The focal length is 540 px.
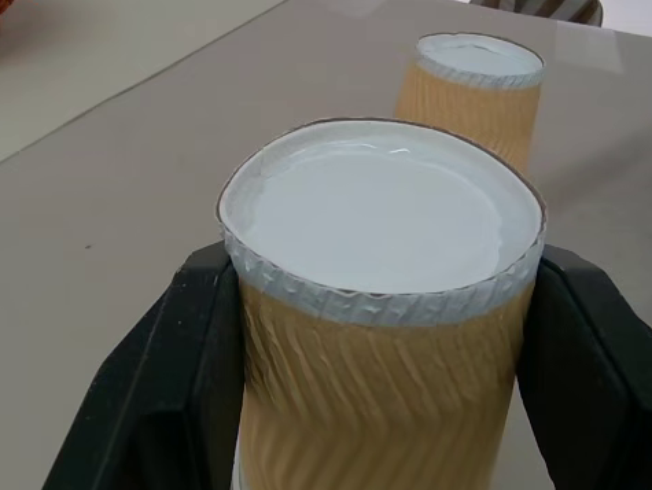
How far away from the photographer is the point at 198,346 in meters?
0.07

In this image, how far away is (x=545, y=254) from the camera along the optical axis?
86 millimetres

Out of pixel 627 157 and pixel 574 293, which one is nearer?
pixel 574 293

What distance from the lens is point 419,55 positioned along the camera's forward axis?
207mm

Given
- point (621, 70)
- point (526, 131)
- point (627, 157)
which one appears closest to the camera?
point (526, 131)

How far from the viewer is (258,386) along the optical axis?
0.270ft

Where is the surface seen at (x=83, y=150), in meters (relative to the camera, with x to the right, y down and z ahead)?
(-0.126, -0.050, 0.278)

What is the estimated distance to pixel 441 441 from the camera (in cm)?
7.8

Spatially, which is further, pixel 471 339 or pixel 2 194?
pixel 2 194

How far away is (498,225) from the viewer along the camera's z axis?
3.35 inches

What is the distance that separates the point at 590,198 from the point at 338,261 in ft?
0.82

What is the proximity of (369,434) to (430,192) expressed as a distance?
1.67 inches

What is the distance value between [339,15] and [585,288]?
0.48 m

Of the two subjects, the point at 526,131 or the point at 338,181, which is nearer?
the point at 338,181

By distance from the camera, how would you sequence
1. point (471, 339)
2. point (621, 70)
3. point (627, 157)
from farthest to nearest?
point (621, 70), point (627, 157), point (471, 339)

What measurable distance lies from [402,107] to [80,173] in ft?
0.52

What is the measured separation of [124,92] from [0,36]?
0.429 feet

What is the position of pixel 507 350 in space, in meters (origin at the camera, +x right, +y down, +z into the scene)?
(0.026, 0.015, 0.080)

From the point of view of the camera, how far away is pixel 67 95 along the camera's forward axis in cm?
32.3

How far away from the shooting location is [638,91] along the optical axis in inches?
16.25

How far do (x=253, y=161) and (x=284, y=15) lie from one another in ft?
1.43

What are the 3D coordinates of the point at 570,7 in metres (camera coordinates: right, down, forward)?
(0.448, -0.436, 0.963)

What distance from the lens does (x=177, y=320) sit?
0.07 m
